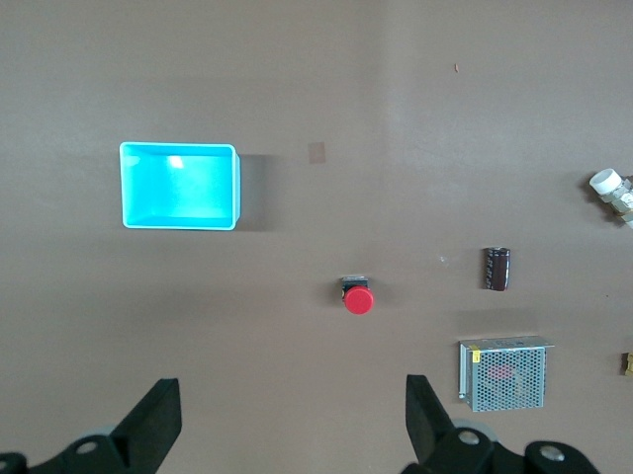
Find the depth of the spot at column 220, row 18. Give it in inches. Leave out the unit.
20.7

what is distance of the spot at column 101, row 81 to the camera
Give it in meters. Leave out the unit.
0.533

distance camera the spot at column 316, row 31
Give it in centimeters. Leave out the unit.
52.9

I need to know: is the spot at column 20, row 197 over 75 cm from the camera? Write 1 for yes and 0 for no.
0

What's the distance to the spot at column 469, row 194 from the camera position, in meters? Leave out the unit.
0.567

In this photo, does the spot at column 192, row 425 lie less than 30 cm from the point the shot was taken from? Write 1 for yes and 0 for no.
0

